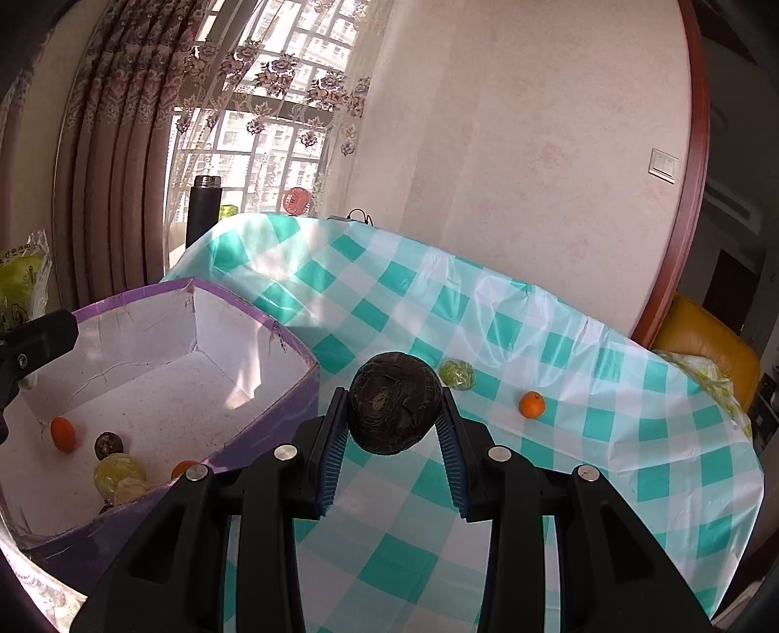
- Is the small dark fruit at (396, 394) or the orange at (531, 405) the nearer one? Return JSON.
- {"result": "small dark fruit"}
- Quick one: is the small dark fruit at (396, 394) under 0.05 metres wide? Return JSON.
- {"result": true}
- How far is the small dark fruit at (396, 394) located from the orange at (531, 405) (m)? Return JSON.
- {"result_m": 0.395}
